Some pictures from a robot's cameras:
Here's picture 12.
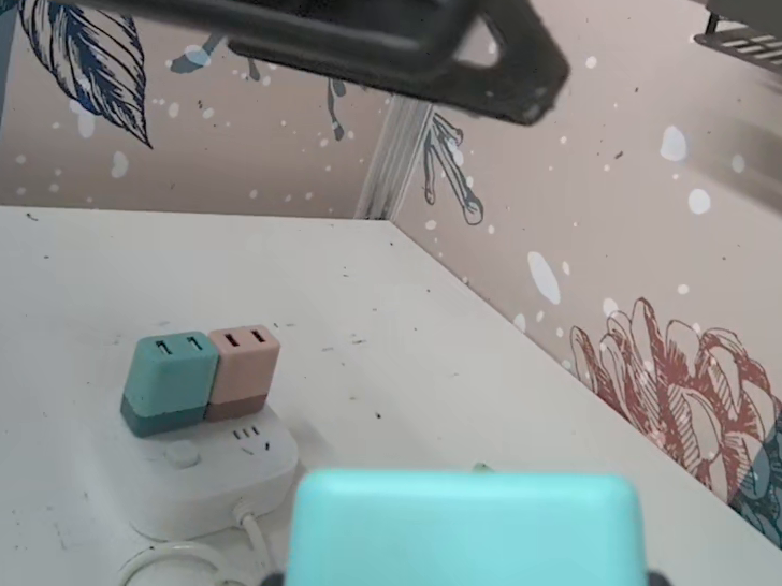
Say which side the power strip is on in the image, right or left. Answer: Left.
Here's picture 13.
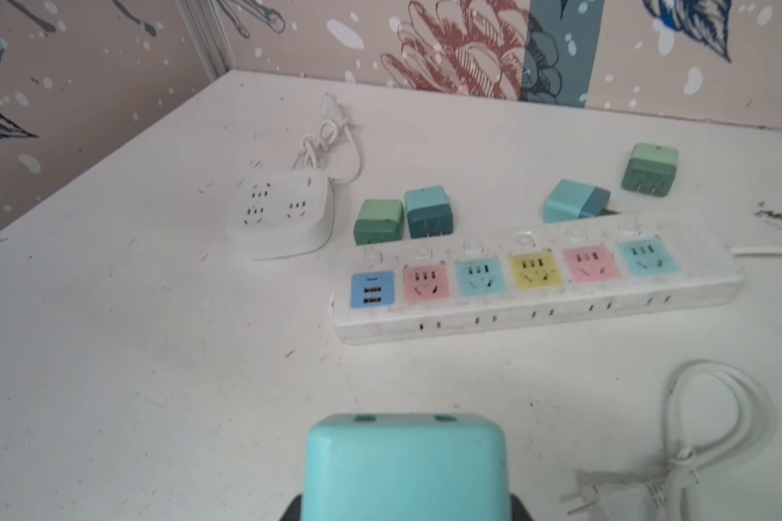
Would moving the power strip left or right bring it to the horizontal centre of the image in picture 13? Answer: Left.
